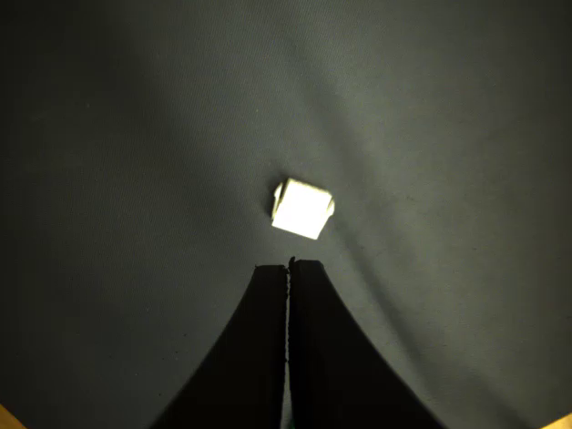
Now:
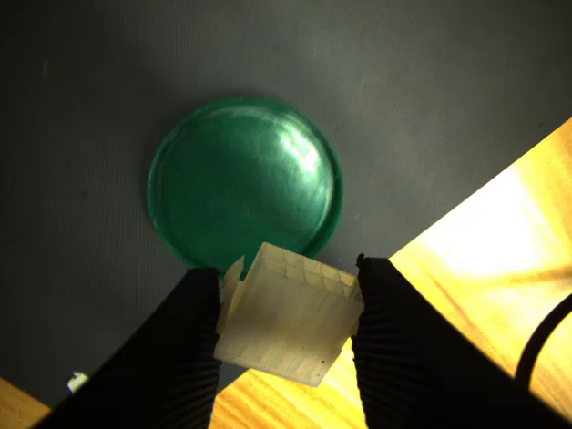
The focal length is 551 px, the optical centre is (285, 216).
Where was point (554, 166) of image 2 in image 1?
out of view
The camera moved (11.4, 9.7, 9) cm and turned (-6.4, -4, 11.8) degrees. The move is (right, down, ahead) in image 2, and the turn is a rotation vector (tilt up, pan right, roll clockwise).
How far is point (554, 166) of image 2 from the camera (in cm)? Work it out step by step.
Same point in image 1: out of view, so can't triangulate
Estimated depth ≈ 21.7 cm
